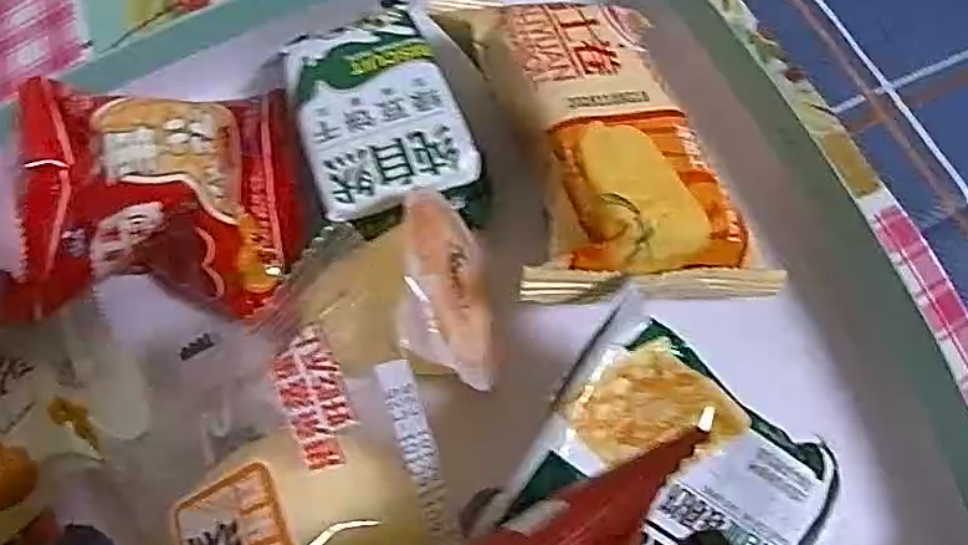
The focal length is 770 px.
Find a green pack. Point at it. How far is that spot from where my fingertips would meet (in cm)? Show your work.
Where the fingertips would meet: pixel (390, 530), depth ≈ 12.9 cm
Green pack: pixel (385, 142), depth ≈ 18.9 cm
Forward = object depth − fingertip depth = 18.9 − 12.9 = 6.0 cm
Right of the fingertips ≈ -0.1 cm
Down from the fingertips ≈ -8.1 cm
Total distance = √(forward² + right² + down²) = √(6.0² + (-0.1)² + (-8.1)²) = 10.1 cm
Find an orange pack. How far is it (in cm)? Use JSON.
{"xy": [634, 167], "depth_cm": 16.1}
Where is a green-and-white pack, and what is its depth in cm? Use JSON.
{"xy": [733, 478], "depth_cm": 13.2}
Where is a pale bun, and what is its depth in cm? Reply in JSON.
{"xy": [298, 540], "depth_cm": 13.3}
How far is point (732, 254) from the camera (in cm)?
16.1
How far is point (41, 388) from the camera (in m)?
0.170
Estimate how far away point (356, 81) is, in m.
0.197
